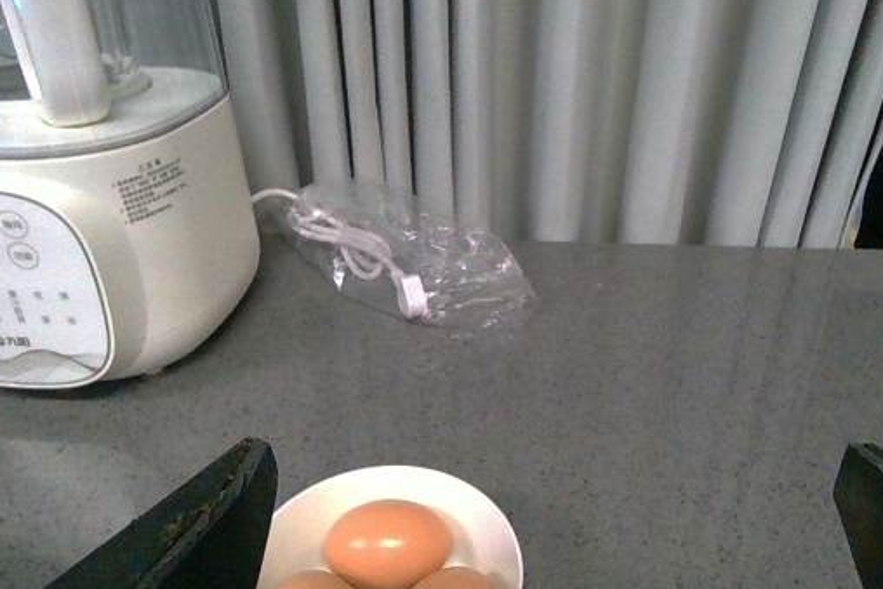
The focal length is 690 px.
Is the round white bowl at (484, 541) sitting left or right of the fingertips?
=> left
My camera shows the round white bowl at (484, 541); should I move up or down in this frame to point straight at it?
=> down
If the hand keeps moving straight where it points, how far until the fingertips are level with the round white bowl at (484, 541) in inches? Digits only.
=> 5.7
